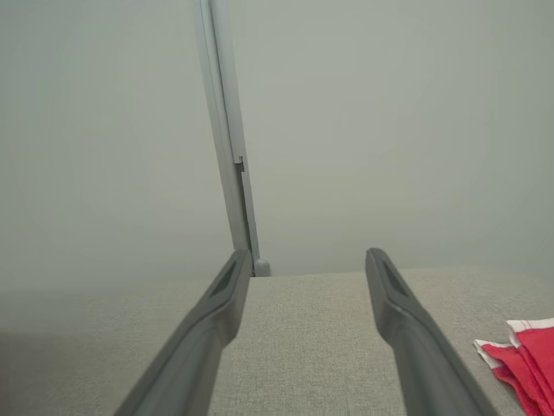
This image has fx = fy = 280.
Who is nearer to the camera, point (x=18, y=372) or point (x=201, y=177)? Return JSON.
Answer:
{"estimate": "point (x=18, y=372)"}
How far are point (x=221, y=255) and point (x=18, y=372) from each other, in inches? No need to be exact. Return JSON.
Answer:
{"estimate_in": 20}
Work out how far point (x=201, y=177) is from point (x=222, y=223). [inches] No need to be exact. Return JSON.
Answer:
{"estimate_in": 5}
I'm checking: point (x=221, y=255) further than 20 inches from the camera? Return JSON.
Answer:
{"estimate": true}
